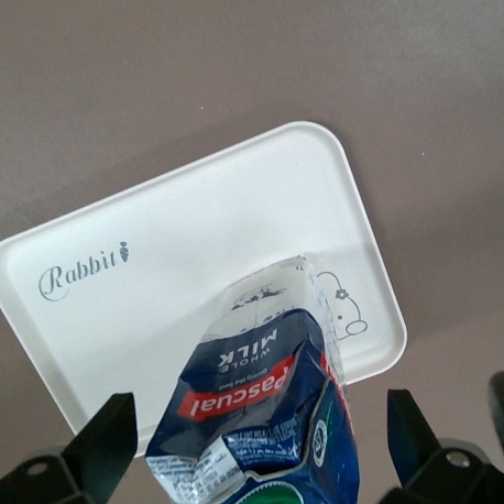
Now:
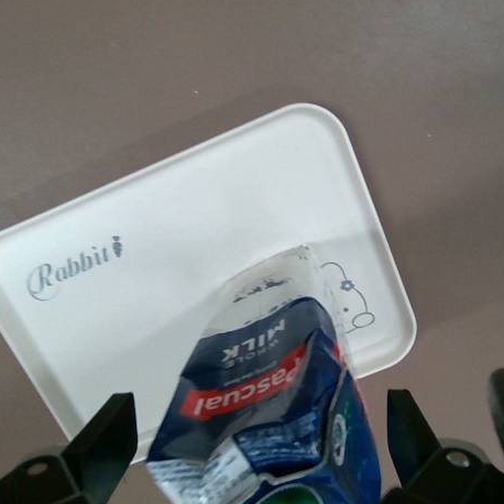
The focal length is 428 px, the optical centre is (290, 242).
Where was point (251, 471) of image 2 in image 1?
[238, 469]
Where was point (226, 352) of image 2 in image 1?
[222, 357]
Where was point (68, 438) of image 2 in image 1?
[73, 433]
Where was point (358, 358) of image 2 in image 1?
[349, 364]
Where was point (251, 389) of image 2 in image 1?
[243, 393]
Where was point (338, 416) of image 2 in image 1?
[320, 422]
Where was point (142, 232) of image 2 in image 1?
[148, 239]
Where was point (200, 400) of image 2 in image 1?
[196, 401]
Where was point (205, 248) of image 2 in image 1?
[207, 255]
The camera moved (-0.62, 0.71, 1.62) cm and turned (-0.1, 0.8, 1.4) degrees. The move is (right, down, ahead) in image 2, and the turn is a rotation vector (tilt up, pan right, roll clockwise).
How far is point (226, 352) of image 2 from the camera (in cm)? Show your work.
In image 1: (222, 357)
Lens distortion: small
Corrected for the turn = (222, 357) rotated by (0.1, -0.8, -1.4) degrees = (219, 358)
Shift in x = 219 - 226 = -7 px, too small to triangulate
Depth ≈ 19.4 cm
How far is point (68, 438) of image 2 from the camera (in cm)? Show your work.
In image 1: (73, 433)
Lens distortion: small
Corrected for the turn = (73, 433) rotated by (0.1, -0.8, -1.4) degrees = (70, 439)
Shift in x = 70 - 68 = 2 px, too small to triangulate
Depth ≈ 35.1 cm
